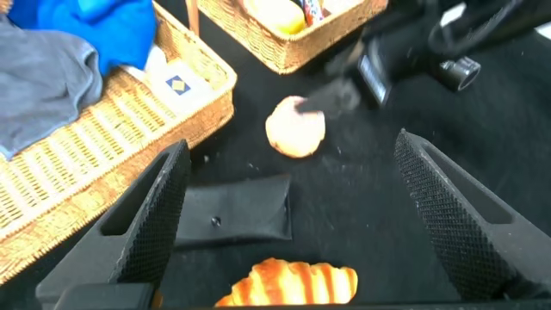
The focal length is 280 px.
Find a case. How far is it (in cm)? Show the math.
Location: (231, 209)
Edge pixels: (230, 183), (234, 241)
Size in pixels = sqrt((234 - 230)**2 + (241 - 183)**2) = 58 px
Real size ~ 6.0 cm
Distance from the camera = focal length * real size / size in pixels = 280 * 6.0 / 58 = 29.0 cm
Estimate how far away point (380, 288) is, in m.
0.30
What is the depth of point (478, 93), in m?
0.47
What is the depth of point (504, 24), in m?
0.20
